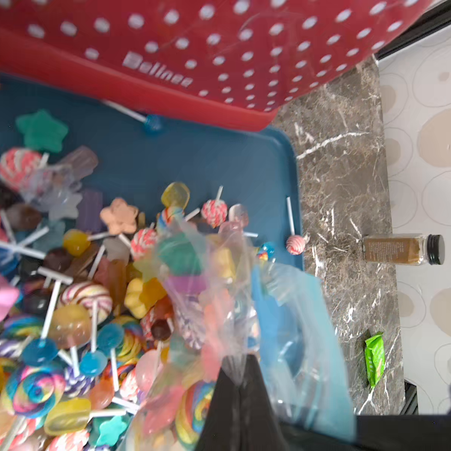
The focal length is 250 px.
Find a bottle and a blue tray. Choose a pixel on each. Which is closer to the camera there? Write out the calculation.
Bottle: at (413, 249), depth: about 38.1 cm
Blue tray: at (262, 183), depth: about 27.8 cm
Compare the depths: 27.8 < 38.1
Closer: blue tray
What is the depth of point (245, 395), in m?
0.074
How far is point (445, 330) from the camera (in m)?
0.540
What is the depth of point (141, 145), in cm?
19.2
